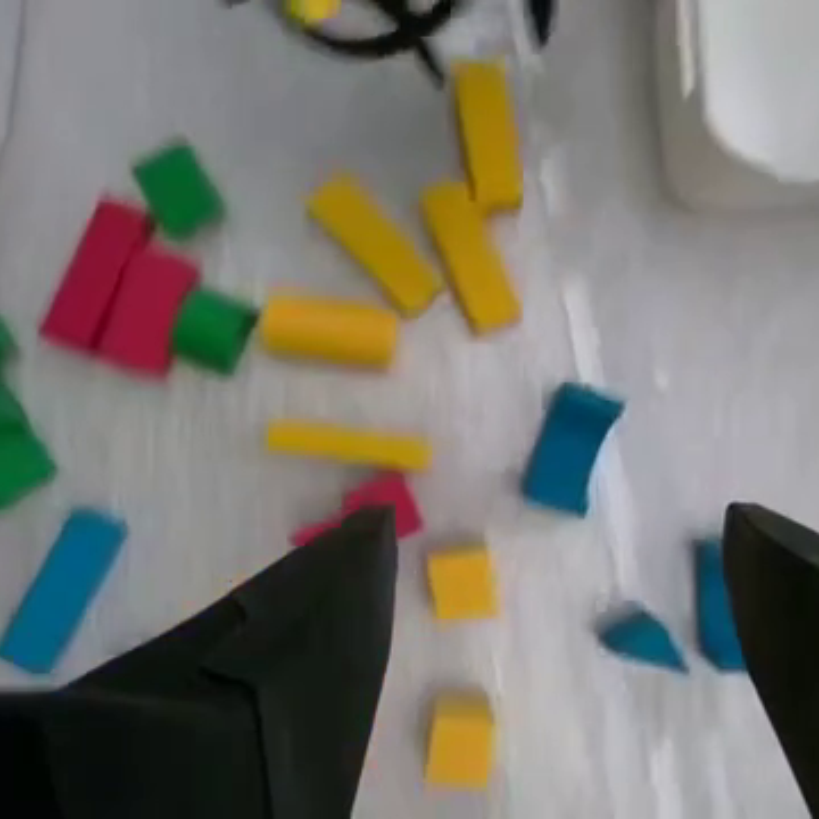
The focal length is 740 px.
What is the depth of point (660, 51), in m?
0.380
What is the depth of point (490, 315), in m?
0.366
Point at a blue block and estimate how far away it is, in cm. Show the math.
Location: (569, 447)
Edges: (550, 508), (592, 388)
Size in the image = √((592 − 550)² + (508 − 388)²) = 127 px
Actual size ≈ 6.0 cm
Depth = focal length × actual size ÷ size in the image = 740 × 6.0 ÷ 127 = 35.0 cm
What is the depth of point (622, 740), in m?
0.373
